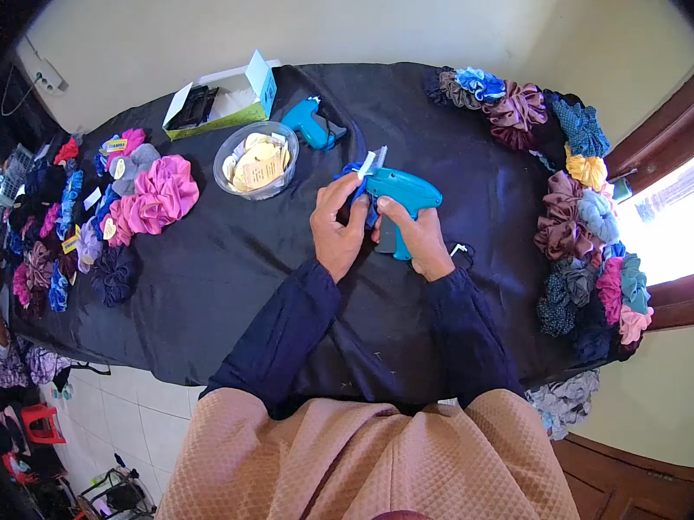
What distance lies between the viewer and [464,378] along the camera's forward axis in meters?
0.33

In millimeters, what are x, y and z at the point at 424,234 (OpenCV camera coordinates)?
(98, -33, 328)

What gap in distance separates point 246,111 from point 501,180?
0.51m

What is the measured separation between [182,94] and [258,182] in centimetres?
33.1

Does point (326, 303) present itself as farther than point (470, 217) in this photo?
No

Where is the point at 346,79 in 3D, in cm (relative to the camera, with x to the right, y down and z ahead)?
(-0.7, -41.2, 50.6)

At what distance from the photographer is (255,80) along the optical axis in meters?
0.40

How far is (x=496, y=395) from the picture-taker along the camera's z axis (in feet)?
0.91

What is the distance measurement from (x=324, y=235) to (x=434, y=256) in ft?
0.48

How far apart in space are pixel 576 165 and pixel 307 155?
0.53 metres

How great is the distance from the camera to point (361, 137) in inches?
17.98

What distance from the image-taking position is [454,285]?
0.33m

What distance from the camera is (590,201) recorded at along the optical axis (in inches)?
12.50

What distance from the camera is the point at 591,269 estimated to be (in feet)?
1.10

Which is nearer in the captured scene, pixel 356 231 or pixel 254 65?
pixel 356 231

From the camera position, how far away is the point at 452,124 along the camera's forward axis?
478mm

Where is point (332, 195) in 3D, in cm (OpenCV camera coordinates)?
(-2.0, -8.5, 34.3)

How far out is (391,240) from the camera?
1.243ft

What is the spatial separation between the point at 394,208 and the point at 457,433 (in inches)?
11.30

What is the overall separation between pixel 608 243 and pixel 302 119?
63.2cm
